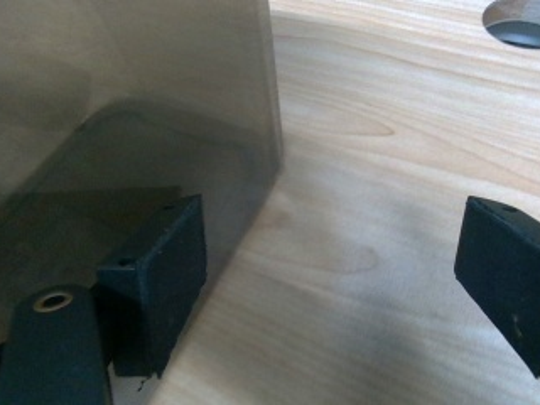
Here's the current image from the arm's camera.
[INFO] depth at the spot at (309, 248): 14.6 cm
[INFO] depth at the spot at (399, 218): 14.5 cm
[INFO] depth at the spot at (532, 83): 16.7 cm
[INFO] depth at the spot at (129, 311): 6.9 cm
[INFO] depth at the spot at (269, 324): 13.4 cm
